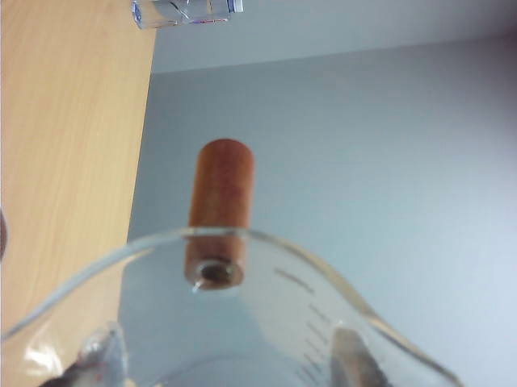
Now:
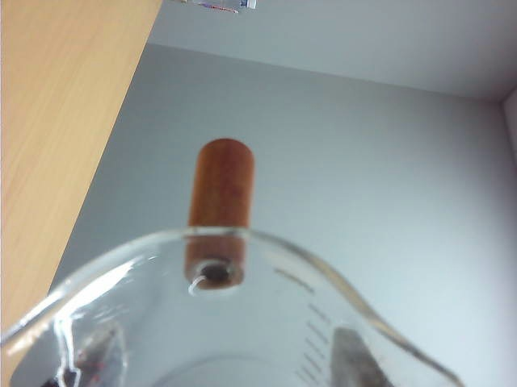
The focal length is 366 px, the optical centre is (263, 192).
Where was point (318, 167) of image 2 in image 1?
[343, 148]
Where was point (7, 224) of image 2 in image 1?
[60, 273]
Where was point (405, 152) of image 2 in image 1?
[428, 111]
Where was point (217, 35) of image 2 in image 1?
[213, 48]
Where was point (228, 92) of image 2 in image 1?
[237, 99]
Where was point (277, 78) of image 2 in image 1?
[281, 73]
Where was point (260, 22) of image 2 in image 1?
[251, 24]
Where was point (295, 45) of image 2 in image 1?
[290, 35]
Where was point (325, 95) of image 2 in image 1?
[332, 76]
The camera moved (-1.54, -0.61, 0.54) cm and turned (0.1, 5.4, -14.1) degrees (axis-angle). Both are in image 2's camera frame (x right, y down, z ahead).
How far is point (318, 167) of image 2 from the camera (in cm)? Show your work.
In image 1: (343, 148)
Lens distortion: small
Corrected for the turn = (343, 148) rotated by (-0.1, -5.4, 14.1) degrees = (316, 166)
Parallax in x = 316 - 318 = -2 px, too small to triangulate
Depth ≈ 200.2 cm
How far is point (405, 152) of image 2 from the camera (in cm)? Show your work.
In image 1: (428, 111)
Lens distortion: small
Corrected for the turn = (428, 111) rotated by (-0.1, -5.4, 14.1) degrees = (402, 152)
Parallax in x = 402 - 405 = -3 px, too small to triangulate
Depth ≈ 212.3 cm
